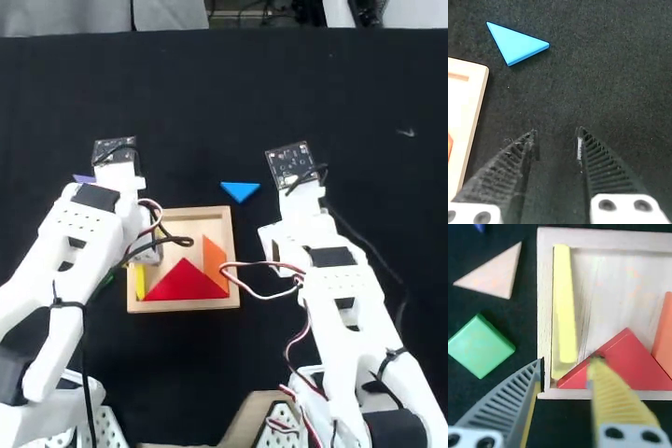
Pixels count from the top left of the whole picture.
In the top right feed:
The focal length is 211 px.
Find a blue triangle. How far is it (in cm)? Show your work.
Location: (516, 45)
Edge pixels: (507, 65), (518, 32)
Span in pixels = sqrt((518 - 507)^2 + (65 - 32)^2) = 35 px
Real span ≈ 2.6 cm
Distance = focal length * real span / span in pixels = 211 * 2.6 / 35 = 15.7 cm
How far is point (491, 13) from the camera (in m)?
0.163
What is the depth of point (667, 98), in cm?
16.9
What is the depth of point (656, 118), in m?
0.167
